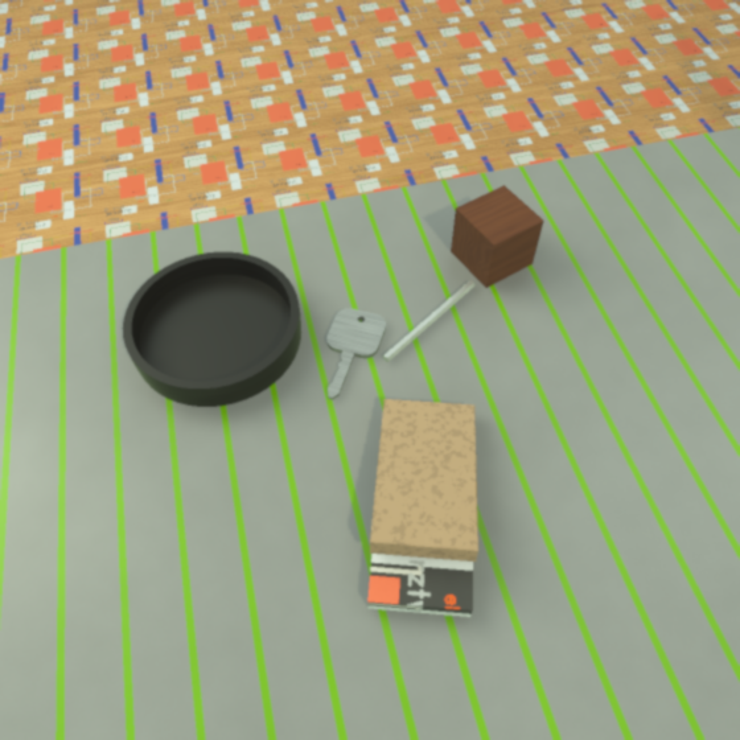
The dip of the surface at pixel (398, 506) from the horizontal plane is 10 degrees.
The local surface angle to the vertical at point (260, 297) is 90 degrees.
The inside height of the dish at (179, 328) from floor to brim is 0.013 meters.
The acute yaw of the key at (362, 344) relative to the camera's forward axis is 18 degrees.
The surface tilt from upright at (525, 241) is 0 degrees.
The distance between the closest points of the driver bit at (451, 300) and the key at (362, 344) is 0.004 meters.
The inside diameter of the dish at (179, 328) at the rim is 0.079 meters.
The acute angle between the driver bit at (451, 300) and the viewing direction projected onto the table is 45 degrees.
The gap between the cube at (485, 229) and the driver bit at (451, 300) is 0.005 meters.
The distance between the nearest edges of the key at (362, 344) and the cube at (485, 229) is 0.059 meters.
